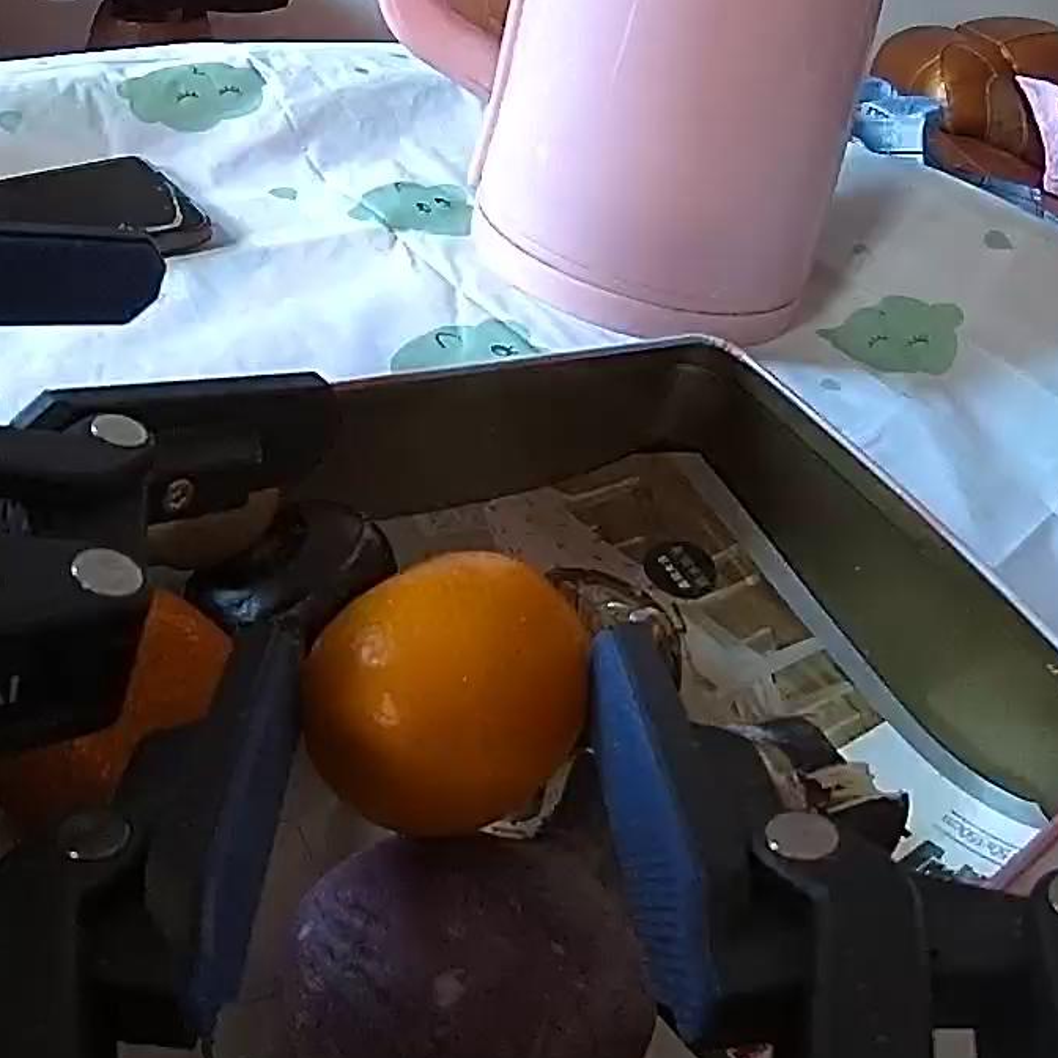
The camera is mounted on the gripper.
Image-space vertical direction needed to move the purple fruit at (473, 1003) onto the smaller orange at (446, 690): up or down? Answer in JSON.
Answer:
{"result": "up"}
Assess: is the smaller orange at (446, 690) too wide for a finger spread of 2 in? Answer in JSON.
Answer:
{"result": false}
